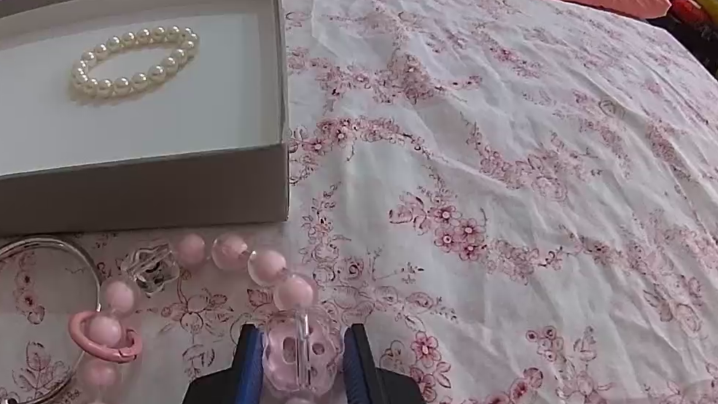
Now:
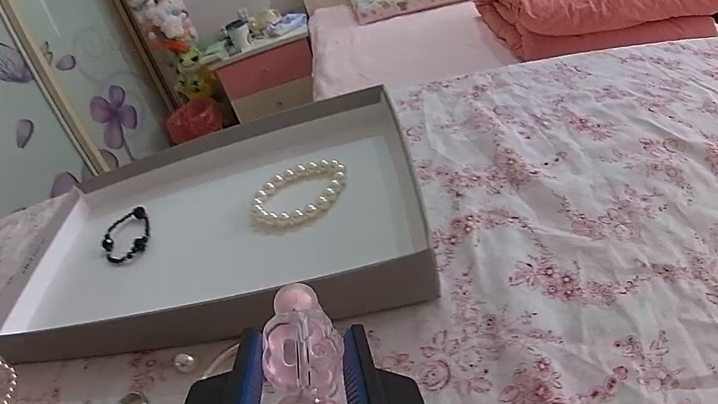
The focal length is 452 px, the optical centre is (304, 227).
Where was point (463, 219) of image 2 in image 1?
[337, 123]
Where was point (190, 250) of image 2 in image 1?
out of view
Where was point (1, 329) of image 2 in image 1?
out of view
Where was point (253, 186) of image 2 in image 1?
[84, 47]
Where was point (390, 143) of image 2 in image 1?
[262, 23]
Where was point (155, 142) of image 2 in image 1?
hidden
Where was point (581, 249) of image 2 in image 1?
[491, 195]
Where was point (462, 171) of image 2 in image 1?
[346, 68]
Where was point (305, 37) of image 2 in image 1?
out of view
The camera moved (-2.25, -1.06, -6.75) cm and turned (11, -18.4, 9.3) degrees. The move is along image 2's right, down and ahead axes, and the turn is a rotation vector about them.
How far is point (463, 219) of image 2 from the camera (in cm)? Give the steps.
Match in image 1: (337, 123)
Lens distortion: too large to triangulate
Estimated depth: about 25.3 cm
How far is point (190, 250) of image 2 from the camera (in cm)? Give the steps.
Match in image 1: out of view, so can't triangulate
Estimated depth: about 32.1 cm
